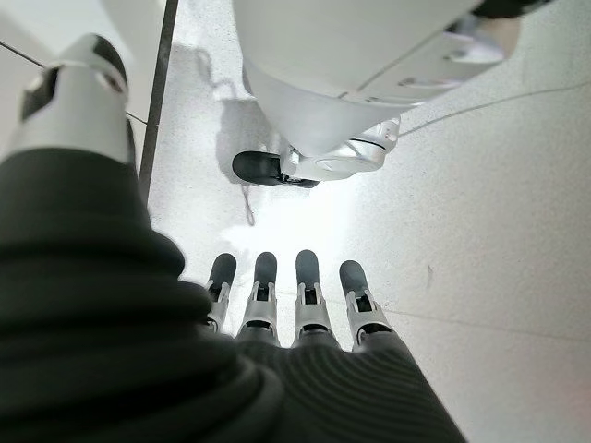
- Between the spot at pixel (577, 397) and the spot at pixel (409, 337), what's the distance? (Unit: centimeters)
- Somewhere around 42.1 centimetres.
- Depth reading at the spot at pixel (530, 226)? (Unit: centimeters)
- 62.5 centimetres, roughly.
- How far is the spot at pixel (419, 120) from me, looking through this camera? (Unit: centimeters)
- 60.3 centimetres.
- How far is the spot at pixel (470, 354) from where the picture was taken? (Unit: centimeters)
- It's roughly 64.5 centimetres from the lens.
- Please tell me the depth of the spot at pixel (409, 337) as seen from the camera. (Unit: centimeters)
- Close to 63.8 centimetres.
